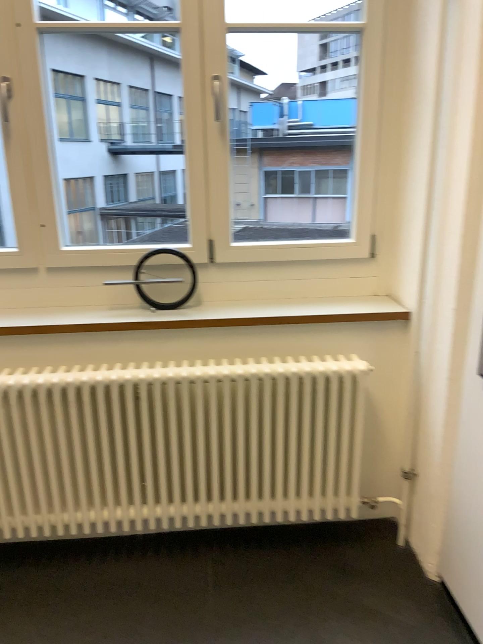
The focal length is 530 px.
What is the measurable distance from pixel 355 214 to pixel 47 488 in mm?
1505

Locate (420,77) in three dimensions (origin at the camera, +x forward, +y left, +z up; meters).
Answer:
(1.71, -0.57, 0.76)

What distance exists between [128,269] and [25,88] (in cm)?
69

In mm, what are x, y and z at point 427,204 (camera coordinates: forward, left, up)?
(1786, -625, 371)

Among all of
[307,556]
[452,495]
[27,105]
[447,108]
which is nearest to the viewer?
[447,108]

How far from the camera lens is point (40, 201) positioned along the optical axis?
188 cm

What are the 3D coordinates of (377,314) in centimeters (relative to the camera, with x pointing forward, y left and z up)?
(184, -47, 0)

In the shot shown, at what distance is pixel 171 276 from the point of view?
2.00 m

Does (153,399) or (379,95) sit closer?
(153,399)

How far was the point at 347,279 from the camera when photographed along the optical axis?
2084 millimetres

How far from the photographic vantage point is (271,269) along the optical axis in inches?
80.5

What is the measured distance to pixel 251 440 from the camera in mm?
1848

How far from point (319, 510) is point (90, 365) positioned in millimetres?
962

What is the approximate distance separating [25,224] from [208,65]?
0.85m

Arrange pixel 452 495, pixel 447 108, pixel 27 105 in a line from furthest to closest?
pixel 27 105
pixel 452 495
pixel 447 108

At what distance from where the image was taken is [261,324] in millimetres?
1934

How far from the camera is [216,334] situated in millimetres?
1916

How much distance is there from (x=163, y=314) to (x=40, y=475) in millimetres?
701

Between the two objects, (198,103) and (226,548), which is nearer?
(198,103)

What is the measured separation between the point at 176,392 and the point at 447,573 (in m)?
1.03

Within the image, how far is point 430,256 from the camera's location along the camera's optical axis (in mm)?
1744

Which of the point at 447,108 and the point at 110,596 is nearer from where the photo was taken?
the point at 447,108

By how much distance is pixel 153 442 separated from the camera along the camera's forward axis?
1.83 m
